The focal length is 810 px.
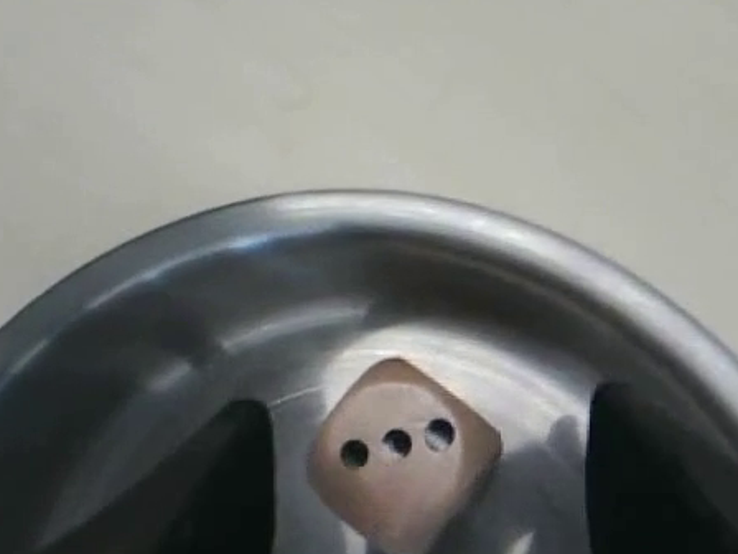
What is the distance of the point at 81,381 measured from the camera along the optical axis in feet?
0.537

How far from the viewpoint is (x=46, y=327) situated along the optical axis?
0.496ft

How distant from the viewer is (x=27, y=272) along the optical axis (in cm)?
20.2

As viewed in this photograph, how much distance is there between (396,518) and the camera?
15.2cm

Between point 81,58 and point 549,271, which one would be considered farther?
point 81,58

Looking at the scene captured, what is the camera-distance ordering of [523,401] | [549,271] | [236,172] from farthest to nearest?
[236,172], [523,401], [549,271]

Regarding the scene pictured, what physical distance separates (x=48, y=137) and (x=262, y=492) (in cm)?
13.4

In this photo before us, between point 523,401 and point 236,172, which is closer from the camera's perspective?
point 523,401

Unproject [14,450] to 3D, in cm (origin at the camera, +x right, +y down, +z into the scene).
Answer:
(-6.8, 3.4, 16.1)

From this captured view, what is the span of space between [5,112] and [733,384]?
0.183 m

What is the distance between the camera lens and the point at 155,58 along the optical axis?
0.209 metres

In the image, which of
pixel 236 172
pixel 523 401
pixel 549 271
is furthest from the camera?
pixel 236 172

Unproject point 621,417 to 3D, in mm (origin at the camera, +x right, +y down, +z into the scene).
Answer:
(32, 18, 103)

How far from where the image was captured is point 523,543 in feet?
0.553

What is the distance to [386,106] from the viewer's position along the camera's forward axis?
0.197 meters

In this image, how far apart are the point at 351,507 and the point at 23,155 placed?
0.125m

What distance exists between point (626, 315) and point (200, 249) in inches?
3.03

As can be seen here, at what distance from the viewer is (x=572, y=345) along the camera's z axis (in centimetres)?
16.6

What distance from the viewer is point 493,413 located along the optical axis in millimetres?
175

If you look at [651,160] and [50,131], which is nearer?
[651,160]

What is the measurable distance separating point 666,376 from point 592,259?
0.96 inches

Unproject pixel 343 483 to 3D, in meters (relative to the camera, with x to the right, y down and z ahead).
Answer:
(-0.005, 0.039, 0.154)

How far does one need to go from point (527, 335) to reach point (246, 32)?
10.5 cm
